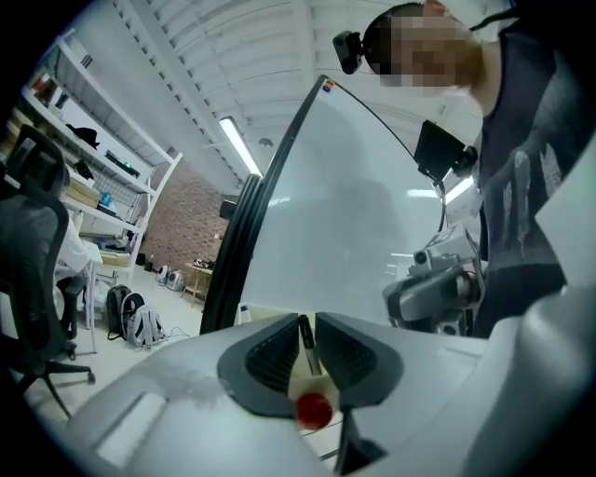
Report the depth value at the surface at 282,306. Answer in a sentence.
The camera depth at the surface at 282,306 is 19.0 cm.

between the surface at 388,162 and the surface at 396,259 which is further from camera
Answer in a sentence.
As for the surface at 388,162 and the surface at 396,259, the farther away is the surface at 388,162.

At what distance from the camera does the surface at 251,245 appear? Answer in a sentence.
The camera's distance to the surface at 251,245 comes out to 17.4 cm.

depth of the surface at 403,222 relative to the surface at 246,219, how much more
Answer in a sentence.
The surface at 403,222 is farther from the camera than the surface at 246,219 by 20.9 cm.

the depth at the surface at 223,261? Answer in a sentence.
The surface at 223,261 sits 15.0 cm from the camera.

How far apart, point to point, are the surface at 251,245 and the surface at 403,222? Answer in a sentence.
From the surface at 251,245 to the surface at 403,222 it is 43.5 cm.

